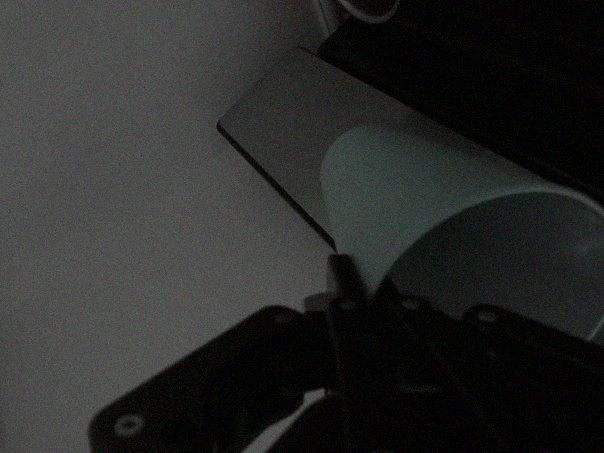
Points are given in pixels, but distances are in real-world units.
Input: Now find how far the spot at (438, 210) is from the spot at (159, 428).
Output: 97 mm
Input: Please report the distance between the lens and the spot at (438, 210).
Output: 140 mm
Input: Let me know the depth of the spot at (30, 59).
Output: 591 mm
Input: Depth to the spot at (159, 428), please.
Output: 82 mm
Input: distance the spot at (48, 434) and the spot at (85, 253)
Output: 302 mm
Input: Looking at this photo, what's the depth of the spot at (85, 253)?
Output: 809 mm
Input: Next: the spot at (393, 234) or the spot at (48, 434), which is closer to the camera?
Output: The spot at (393, 234)
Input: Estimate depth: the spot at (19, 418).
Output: 672 mm
